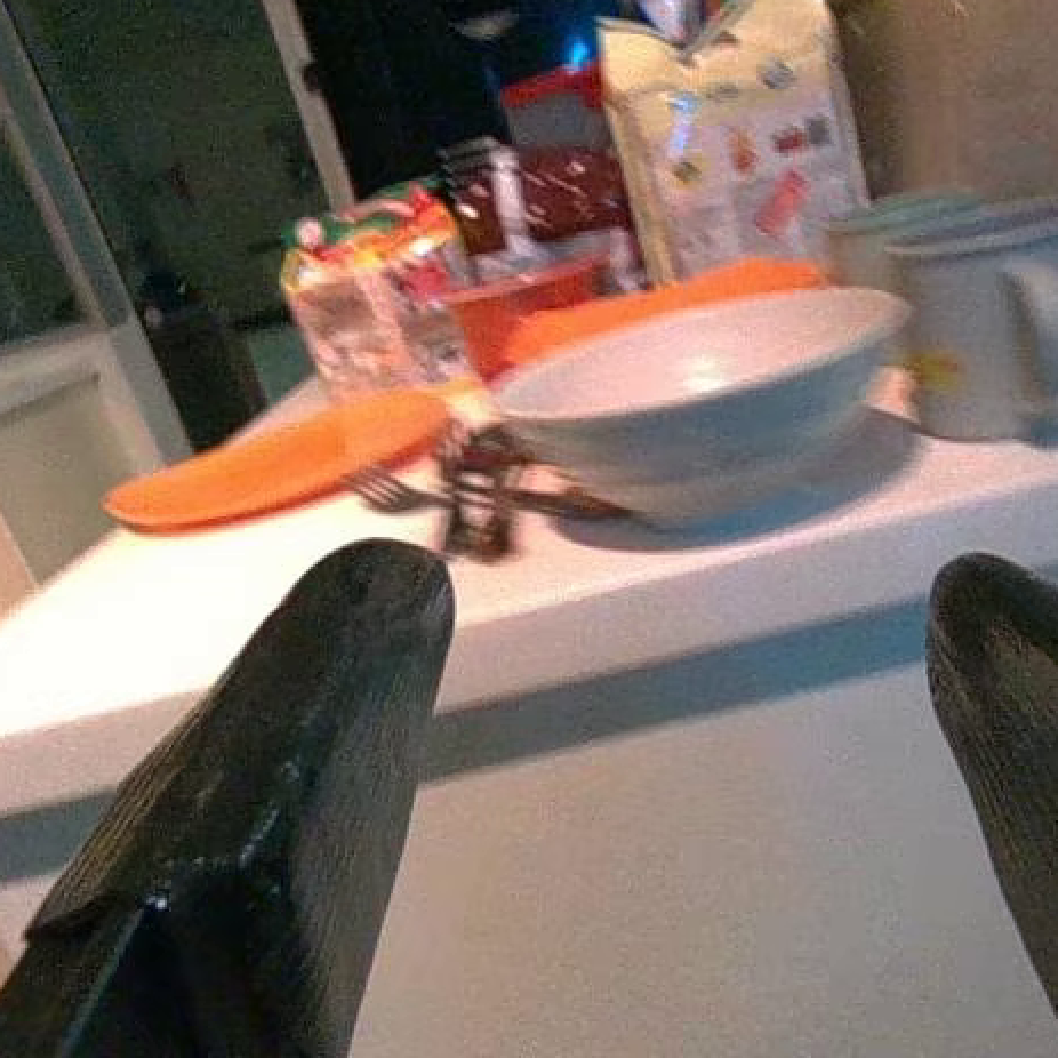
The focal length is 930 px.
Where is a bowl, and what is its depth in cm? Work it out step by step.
Location: (684, 417)
Edges: (555, 464), (884, 345)
Apparent span = √((884 − 555)² + (464 − 345)²) = 350 px
Real span ≈ 12.1 cm
Depth = focal length × real span / apparent span = 930 × 12.1 / 350 = 32.2 cm
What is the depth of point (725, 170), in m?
0.612
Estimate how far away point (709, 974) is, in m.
0.426
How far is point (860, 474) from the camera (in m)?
0.370
